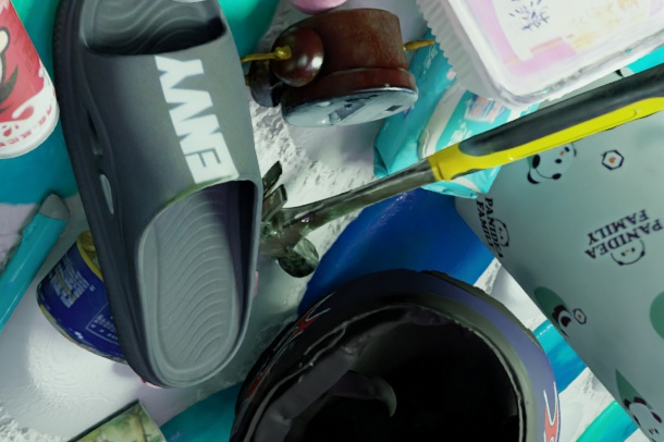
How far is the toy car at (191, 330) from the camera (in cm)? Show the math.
Endpoints: (201, 261), (201, 382)
True span ≈ 9.1 cm
Apparent span = 382 - 261 = 121 px
Focal length ≈ 1000 px
Depth = focal length · true span / apparent span = 1000 · 9.1 / 121 = 75.2 cm
